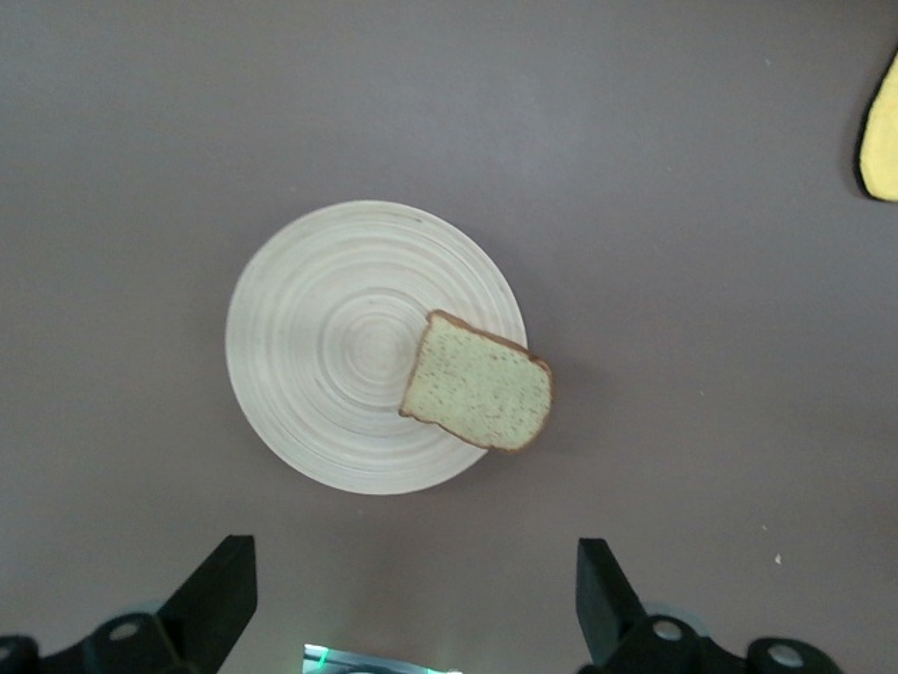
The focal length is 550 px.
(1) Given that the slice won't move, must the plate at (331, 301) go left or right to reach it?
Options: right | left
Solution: right
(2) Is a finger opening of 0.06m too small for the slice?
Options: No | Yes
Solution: Yes
